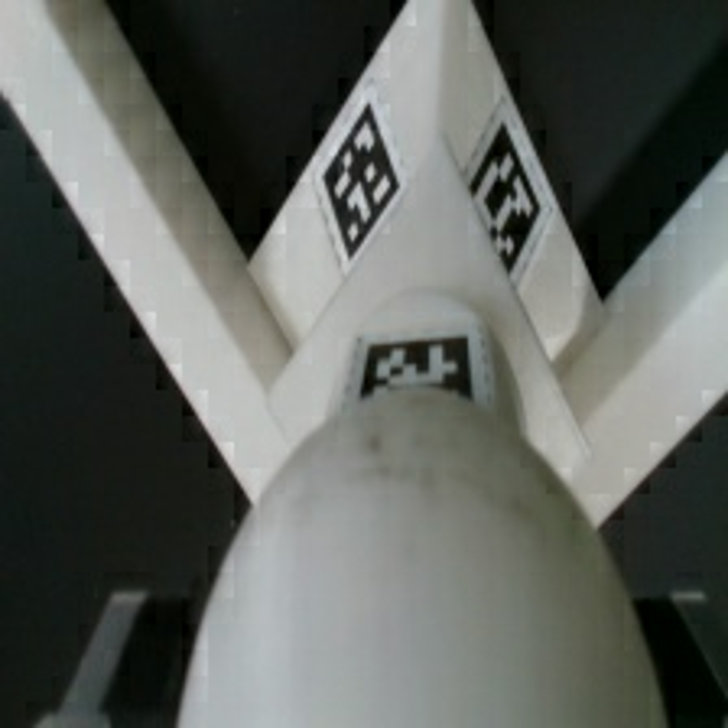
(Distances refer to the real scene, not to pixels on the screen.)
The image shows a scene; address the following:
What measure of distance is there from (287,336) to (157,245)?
4.4 centimetres

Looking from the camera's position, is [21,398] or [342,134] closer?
[342,134]

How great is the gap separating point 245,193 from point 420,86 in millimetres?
67

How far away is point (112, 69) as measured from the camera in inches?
6.24

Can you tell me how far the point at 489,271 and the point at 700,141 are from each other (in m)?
0.099

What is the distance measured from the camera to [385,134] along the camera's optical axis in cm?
15.5

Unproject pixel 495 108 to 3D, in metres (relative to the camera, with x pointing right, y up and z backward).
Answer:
(0.038, 0.042, -0.155)

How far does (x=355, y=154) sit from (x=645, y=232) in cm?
9.8

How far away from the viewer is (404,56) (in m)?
0.153

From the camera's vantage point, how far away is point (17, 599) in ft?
0.762

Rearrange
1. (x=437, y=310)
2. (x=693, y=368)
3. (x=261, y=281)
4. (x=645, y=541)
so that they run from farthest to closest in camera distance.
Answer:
1. (x=645, y=541)
2. (x=261, y=281)
3. (x=693, y=368)
4. (x=437, y=310)

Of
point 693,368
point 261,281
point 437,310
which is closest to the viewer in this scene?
point 437,310

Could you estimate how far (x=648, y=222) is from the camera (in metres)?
0.172

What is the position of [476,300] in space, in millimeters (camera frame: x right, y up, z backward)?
(24, 7, -115)

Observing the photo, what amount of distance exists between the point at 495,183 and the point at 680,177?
0.065m

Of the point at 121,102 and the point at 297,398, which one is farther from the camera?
the point at 121,102

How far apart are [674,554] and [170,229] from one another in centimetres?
19.5

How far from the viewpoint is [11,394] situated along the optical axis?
0.208m

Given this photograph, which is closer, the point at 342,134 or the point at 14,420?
the point at 342,134

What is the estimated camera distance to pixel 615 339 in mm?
165

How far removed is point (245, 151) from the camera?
177mm

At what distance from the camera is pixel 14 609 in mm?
234

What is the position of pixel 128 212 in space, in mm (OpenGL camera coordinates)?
(-72, 24, -154)
